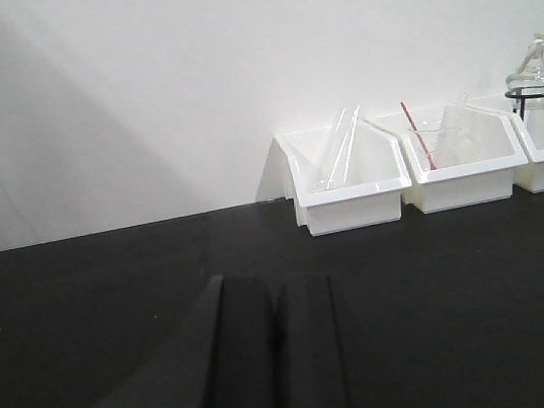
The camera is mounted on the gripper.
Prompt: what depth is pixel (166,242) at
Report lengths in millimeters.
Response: 773 mm

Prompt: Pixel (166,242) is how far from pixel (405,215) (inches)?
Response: 14.2 in

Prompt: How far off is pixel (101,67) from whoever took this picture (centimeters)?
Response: 80.1 cm

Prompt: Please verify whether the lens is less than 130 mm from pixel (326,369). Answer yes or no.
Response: Yes

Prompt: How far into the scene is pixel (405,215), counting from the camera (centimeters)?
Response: 71.4 cm

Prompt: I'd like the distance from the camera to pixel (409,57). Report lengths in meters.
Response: 0.855 m

